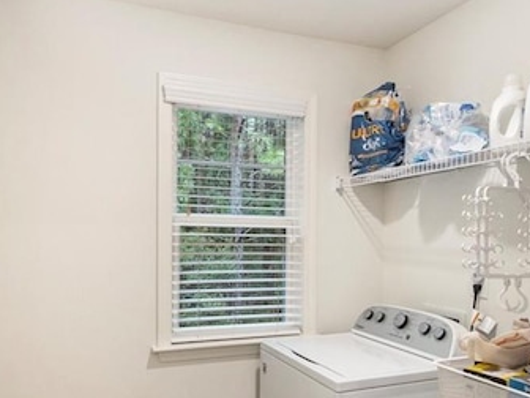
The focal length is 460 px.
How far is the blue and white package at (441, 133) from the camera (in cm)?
190.6
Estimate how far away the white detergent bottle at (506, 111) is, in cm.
166.4
